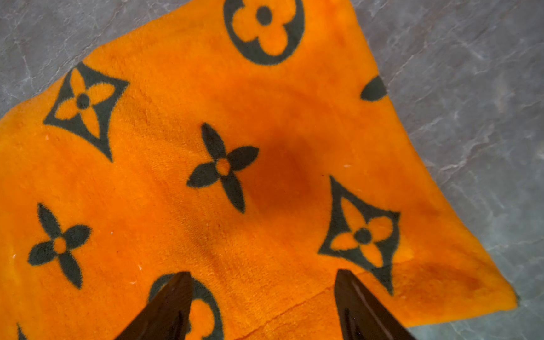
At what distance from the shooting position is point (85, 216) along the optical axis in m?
0.14

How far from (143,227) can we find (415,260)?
0.18m

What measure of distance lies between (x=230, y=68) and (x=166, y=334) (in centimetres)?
13.8

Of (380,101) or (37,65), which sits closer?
(380,101)

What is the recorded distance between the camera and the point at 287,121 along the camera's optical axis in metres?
0.15

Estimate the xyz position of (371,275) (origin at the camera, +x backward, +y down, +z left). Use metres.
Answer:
(-0.142, 0.063, -0.064)

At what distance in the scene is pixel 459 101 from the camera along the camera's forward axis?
0.16m

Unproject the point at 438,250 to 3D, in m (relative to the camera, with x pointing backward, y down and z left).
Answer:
(-0.134, 0.045, -0.100)

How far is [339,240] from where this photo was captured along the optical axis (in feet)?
0.47

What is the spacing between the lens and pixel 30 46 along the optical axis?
7.28 inches

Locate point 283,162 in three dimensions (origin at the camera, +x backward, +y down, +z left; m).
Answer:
(-0.147, -0.005, -0.007)

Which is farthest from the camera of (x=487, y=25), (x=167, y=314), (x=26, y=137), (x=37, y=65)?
(x=37, y=65)

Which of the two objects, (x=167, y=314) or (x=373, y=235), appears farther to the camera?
(x=373, y=235)

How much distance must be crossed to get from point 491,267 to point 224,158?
166mm

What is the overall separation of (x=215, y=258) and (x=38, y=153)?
13.7cm

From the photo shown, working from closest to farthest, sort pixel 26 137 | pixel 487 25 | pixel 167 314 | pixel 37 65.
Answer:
pixel 167 314, pixel 26 137, pixel 487 25, pixel 37 65

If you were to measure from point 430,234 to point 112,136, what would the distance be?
21.0 cm

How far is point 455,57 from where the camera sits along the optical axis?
0.530 ft

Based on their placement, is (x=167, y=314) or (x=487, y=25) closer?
(x=167, y=314)

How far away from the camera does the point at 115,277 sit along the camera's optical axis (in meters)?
0.14

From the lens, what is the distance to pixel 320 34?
141 mm

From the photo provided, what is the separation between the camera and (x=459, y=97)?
0.528 ft

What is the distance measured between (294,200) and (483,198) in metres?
0.13
